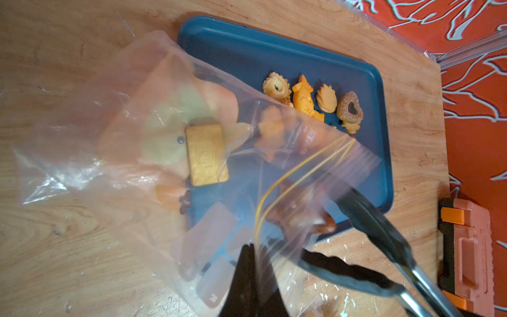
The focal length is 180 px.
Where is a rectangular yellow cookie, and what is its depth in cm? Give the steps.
Pixel: (207, 153)
Endpoints: (187, 157), (225, 152)
Size in pixels = √((225 − 187)² + (157 − 152)²) = 38 px
True size ≈ 3.9 cm
Depth = focal length × true size / size in pixels = 180 × 3.9 / 38 = 18.5 cm
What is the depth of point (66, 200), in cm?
14.4
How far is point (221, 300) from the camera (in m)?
0.18
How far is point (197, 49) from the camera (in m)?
0.20
